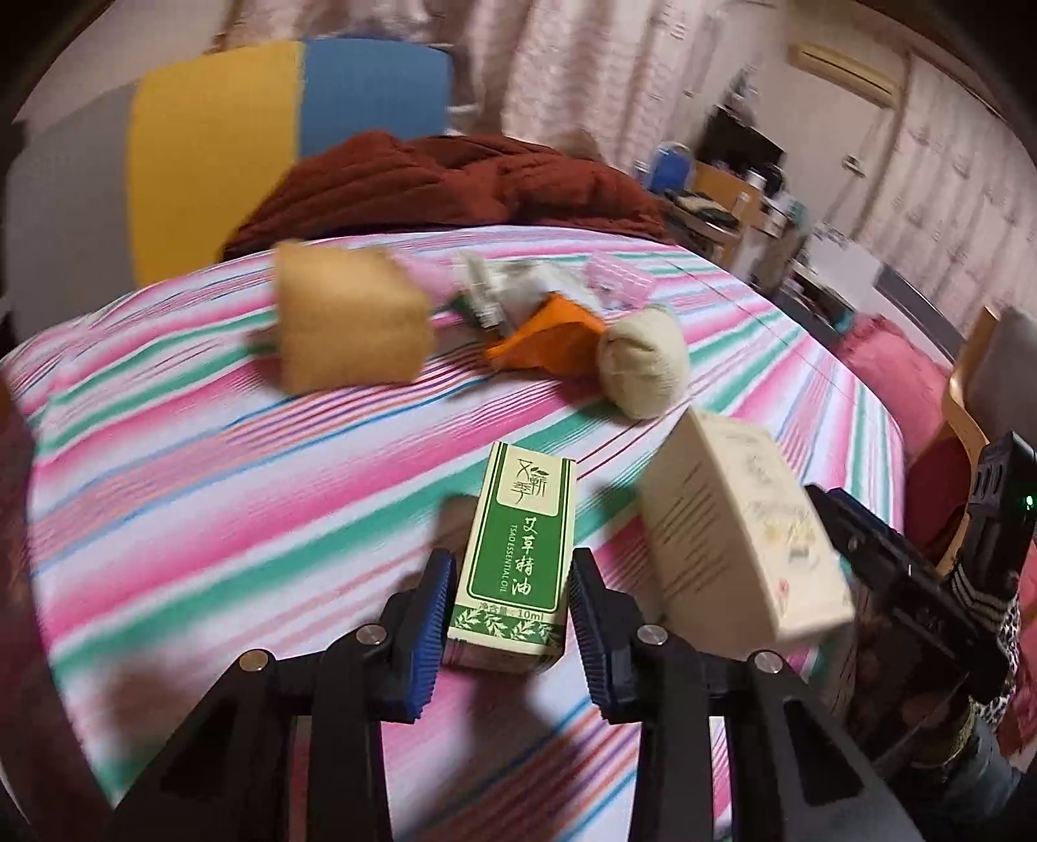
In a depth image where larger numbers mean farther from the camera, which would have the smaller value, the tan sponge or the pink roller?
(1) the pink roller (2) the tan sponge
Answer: 2
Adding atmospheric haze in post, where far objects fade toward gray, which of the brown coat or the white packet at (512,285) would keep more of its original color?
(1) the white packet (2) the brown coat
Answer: 1
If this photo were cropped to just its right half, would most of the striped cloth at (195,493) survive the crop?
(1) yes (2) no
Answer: 2
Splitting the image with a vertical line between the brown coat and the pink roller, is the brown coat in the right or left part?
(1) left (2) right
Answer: 1
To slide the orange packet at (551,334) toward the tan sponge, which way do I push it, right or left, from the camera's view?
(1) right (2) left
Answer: 2
